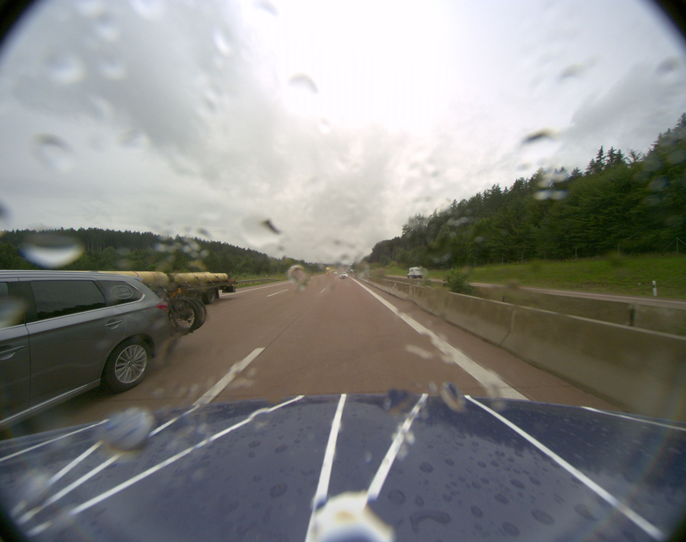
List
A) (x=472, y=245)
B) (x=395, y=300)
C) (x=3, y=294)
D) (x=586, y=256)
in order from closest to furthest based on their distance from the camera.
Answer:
(x=3, y=294)
(x=395, y=300)
(x=586, y=256)
(x=472, y=245)

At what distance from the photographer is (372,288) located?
20888mm

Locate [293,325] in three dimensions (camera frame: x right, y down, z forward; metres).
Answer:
(-1.60, 1.64, 7.63)

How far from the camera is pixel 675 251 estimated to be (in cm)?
2333

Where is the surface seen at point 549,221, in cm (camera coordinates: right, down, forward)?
(3222, -814, 3793)

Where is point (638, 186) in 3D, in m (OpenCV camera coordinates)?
(33.54, -9.94, 27.43)

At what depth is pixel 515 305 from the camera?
7.32m

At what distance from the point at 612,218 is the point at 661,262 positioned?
29.8 ft

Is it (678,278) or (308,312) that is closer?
(308,312)

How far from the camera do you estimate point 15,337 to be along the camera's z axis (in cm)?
243

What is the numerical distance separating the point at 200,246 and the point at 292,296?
239 ft

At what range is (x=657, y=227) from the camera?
25.8m

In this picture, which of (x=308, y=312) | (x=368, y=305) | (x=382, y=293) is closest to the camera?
(x=308, y=312)

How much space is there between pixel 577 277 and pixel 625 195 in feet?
38.5

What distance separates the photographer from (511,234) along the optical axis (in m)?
50.0

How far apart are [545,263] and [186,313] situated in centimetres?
4587

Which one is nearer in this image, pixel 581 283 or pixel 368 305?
pixel 368 305

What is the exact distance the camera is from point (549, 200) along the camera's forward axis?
4336cm

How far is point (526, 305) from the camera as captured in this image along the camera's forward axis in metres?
6.85

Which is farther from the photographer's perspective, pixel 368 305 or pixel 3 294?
pixel 368 305

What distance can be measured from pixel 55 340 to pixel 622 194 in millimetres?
46091

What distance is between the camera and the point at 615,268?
2535cm

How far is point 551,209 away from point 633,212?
14.6m
